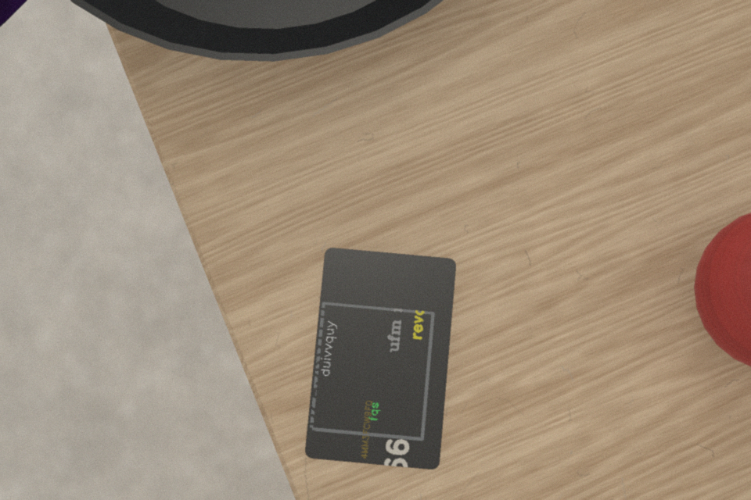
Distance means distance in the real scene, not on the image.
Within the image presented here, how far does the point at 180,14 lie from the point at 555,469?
24.2cm

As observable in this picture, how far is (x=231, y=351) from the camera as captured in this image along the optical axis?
4.897 ft

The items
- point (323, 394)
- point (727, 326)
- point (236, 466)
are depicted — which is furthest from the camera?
point (236, 466)

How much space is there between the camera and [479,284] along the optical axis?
619 mm

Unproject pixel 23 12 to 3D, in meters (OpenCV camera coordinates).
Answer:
(-0.360, -0.243, 1.554)

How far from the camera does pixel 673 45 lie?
0.637m

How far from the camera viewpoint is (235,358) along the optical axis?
4.893 ft

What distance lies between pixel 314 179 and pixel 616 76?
0.133m

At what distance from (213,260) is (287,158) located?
0.052m

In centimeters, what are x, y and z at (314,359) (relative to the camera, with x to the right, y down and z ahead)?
(-2.5, 4.4, 61.3)

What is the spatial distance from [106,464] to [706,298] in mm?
993

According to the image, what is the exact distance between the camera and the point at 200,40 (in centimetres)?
60.2

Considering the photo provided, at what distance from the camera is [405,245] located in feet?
2.042

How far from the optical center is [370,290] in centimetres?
61.8

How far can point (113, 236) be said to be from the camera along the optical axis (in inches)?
59.58

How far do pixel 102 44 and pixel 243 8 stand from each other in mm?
945

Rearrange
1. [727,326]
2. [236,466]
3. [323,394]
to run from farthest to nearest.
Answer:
1. [236,466]
2. [323,394]
3. [727,326]

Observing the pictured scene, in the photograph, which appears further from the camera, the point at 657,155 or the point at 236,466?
the point at 236,466

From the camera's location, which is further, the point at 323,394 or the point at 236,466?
the point at 236,466

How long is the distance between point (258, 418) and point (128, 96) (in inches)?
13.87

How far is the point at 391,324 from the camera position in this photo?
61.6cm

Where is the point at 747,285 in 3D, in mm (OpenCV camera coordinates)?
(138, 13, 565)
